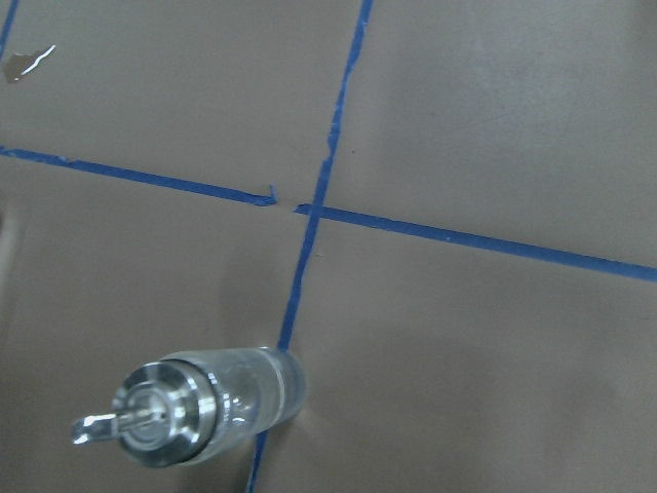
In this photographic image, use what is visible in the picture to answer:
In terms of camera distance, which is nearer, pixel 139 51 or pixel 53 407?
pixel 53 407

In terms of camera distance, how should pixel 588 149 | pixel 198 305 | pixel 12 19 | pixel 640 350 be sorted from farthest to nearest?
1. pixel 12 19
2. pixel 198 305
3. pixel 588 149
4. pixel 640 350

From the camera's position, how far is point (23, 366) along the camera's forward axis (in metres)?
0.45

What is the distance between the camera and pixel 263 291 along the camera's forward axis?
0.41m

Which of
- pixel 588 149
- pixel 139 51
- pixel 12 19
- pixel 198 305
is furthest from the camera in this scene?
pixel 12 19

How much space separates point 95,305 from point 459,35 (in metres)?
0.41

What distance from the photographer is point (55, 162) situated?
0.48 metres

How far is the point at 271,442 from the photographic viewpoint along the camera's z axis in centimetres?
38.8

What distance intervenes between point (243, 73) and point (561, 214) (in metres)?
0.31

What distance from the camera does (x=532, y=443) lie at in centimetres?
34.7

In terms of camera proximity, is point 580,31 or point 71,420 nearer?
point 580,31

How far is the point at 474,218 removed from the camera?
382 mm

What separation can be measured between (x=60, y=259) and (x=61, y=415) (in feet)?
0.48

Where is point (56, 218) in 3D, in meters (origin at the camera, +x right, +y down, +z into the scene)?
(-0.270, -0.026, 0.469)

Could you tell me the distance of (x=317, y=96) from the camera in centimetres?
43.1

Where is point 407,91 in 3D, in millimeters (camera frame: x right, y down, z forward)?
(67, -133, 413)

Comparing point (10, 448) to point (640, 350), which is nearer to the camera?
point (640, 350)

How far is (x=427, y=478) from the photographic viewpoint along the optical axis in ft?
1.18

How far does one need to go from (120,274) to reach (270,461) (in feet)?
0.71

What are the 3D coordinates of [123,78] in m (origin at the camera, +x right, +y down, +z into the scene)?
(-0.209, -0.169, 0.481)

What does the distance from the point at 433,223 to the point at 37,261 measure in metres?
0.38

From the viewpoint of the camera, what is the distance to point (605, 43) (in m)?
0.38

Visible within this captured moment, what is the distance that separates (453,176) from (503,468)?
0.745 ft
